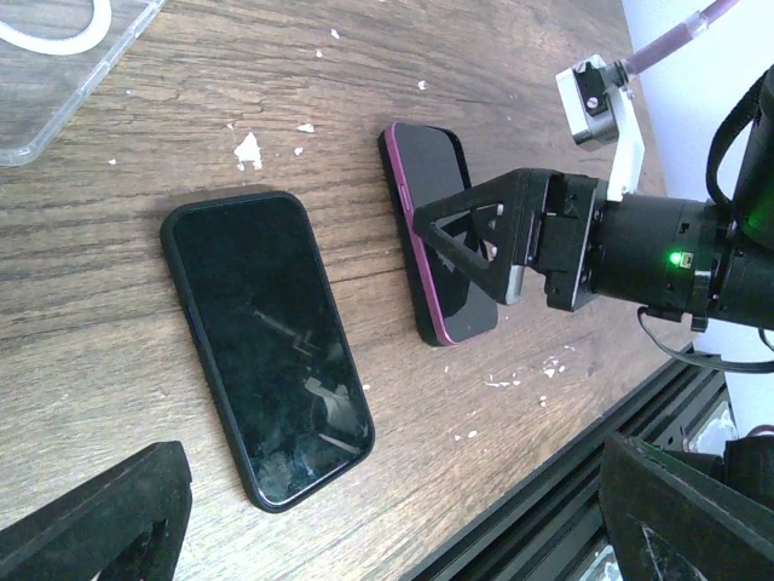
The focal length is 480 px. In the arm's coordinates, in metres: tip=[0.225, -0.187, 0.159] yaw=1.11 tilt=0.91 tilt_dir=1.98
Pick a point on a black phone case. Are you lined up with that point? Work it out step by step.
Black phone case: pixel (246, 194)
Spot straight below the gripper: (175, 429)
Error right in the image ≈ 0.024 m
Error up in the image ≈ 0.118 m
Image right, in the arm's axes = (cos(yaw), sin(yaw)) = (cos(1.11), sin(1.11)) = (0.445, 0.896)
Image up, in the arm's axes = (-sin(yaw), cos(yaw)) = (-0.896, 0.445)
Move = error right × image right + error up × image up = 0.024 × (0.445, 0.896) + 0.118 × (-0.896, 0.445) = (-0.095, 0.074) m
Target = tip + move = (0.225, -0.187) + (-0.095, 0.074) = (0.130, -0.113) m
Distance to move = √((-0.095)² + 0.074²) = 0.120 m
Lined up (within 0.02 m)? 0.120 ≥ 0.02, so no
